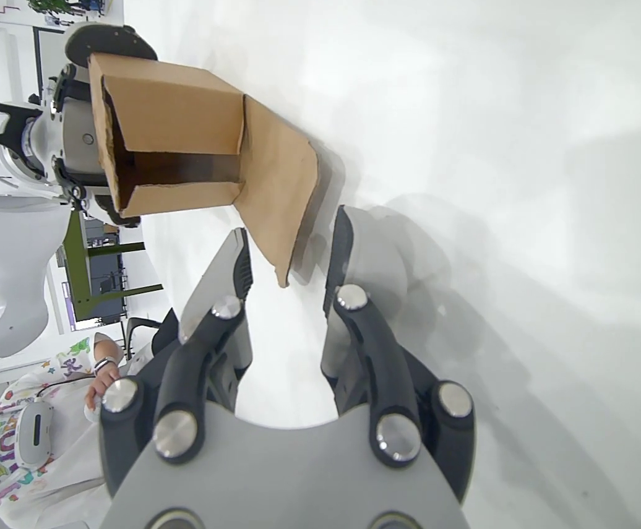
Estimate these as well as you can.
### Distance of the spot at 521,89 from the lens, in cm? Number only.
6.7

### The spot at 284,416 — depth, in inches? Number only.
9.0

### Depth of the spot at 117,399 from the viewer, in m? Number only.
0.064

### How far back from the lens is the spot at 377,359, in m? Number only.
0.073

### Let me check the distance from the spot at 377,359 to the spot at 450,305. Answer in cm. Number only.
3.9

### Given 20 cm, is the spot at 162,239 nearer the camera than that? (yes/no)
No

